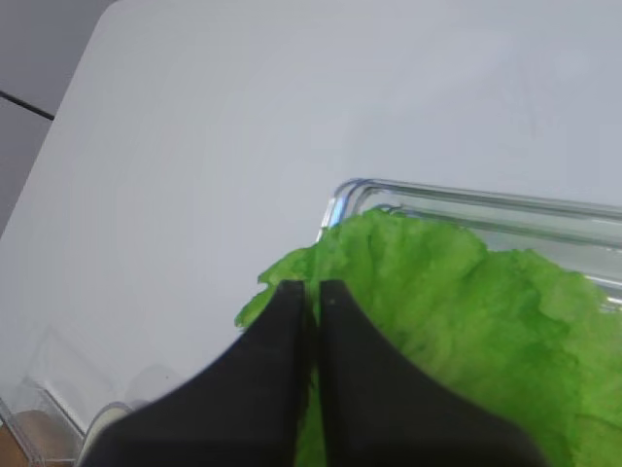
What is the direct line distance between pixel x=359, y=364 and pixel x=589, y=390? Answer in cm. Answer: approx. 9.7cm
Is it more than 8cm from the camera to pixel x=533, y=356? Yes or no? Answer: yes
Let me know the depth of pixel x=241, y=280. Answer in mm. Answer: approx. 291mm
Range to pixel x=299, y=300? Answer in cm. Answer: approx. 10.4cm
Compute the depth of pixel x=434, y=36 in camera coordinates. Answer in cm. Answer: approx. 26.1cm
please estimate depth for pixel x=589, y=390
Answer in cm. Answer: approx. 13.8cm
